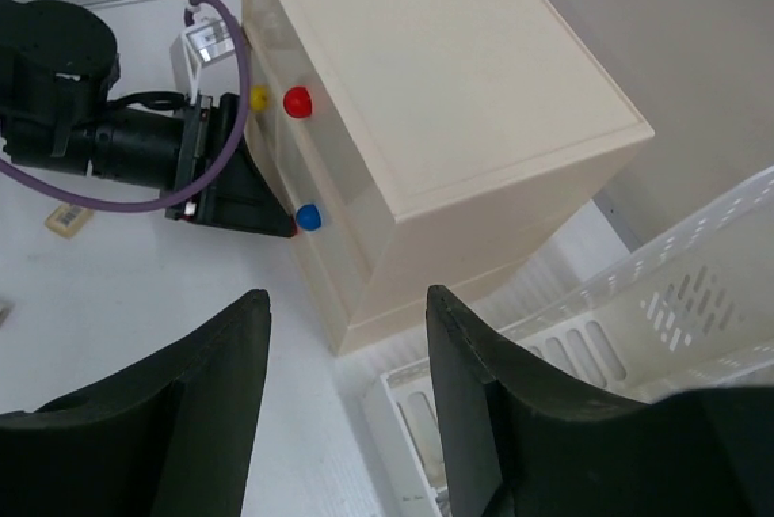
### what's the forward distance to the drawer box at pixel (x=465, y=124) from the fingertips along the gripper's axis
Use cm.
For the fingertips to be even with the drawer box at pixel (x=465, y=124), the arm must advance 14.3 centimeters.

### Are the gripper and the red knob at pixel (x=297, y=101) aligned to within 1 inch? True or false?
False.

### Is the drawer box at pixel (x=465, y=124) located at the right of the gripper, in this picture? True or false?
True.

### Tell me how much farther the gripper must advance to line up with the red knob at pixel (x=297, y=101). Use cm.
The approach depth from the fingertips to the red knob at pixel (x=297, y=101) is about 17.9 centimeters.

